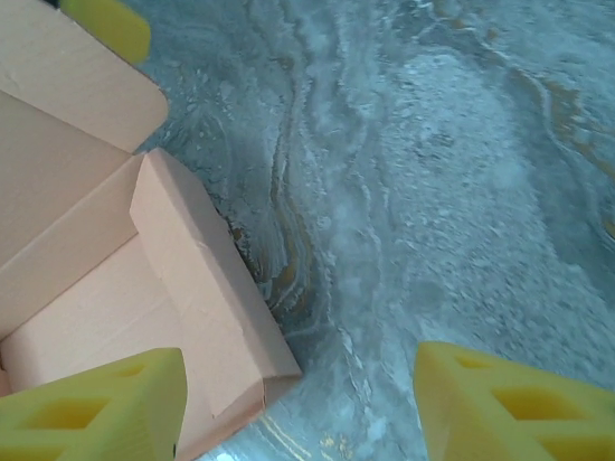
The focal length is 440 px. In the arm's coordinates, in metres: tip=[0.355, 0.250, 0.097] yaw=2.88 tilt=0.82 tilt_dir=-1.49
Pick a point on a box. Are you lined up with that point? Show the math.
Box: at (85, 252)
Where the gripper would land, going straight down: (373, 354)
Offset right in the image ≈ -0.130 m
Offset up in the image ≈ 0.048 m
Image right, in the arm's axes = (cos(yaw), sin(yaw)) = (cos(2.88), sin(2.88)) = (-0.966, 0.259)
Image up, in the arm's axes = (-sin(yaw), cos(yaw)) = (-0.259, -0.966)
Move = offset right · image right + offset up · image up = -0.130 · (-0.966, 0.259) + 0.048 · (-0.259, -0.966) = (0.113, -0.080) m
New position = tip + move = (0.355, 0.250) + (0.113, -0.080) = (0.468, 0.170) m
Distance to move = √(0.113² + (-0.080)²) = 0.138 m
Lined up (within 0.02 m)? 0.138 ≥ 0.02, so no
